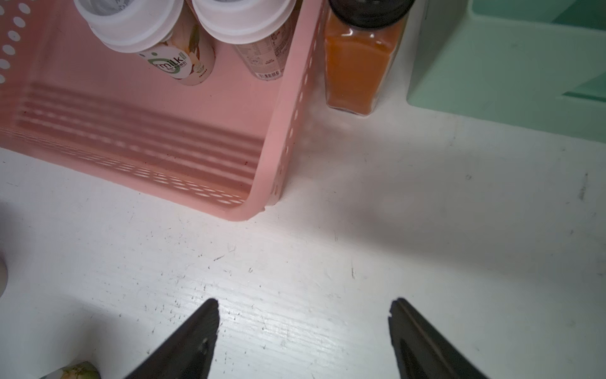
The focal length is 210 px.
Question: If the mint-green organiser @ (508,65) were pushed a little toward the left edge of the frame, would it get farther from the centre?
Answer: no

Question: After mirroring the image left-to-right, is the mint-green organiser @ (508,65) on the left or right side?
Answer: left

